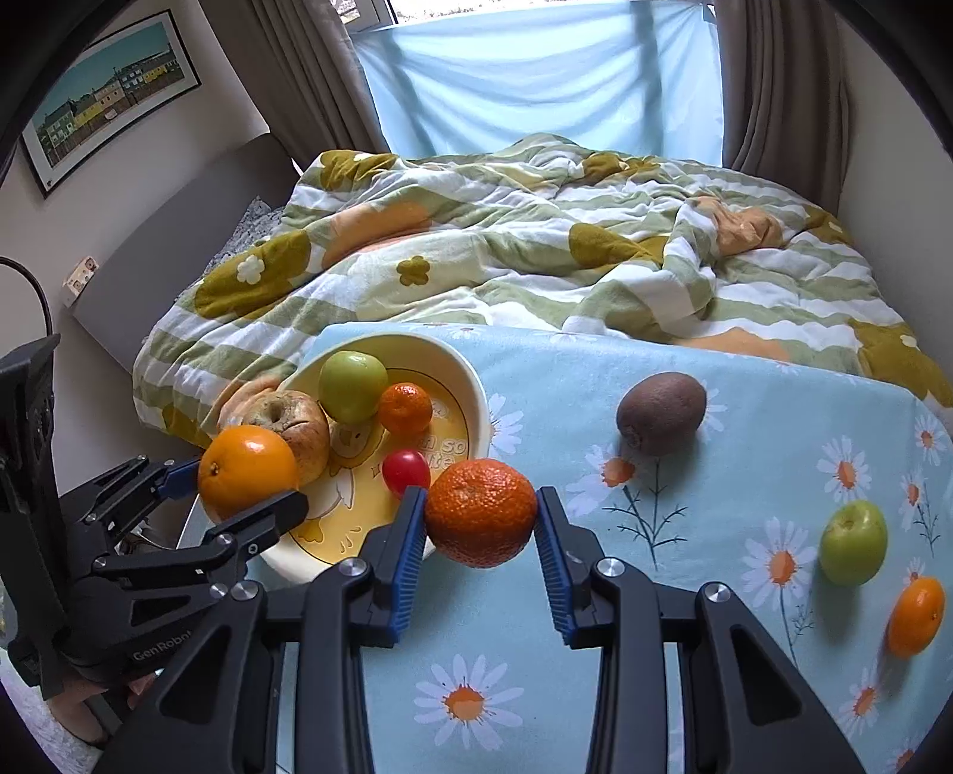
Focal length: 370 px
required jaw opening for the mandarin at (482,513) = 3.5 cm
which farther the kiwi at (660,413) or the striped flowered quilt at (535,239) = The striped flowered quilt
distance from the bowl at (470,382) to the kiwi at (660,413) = 12.3 cm
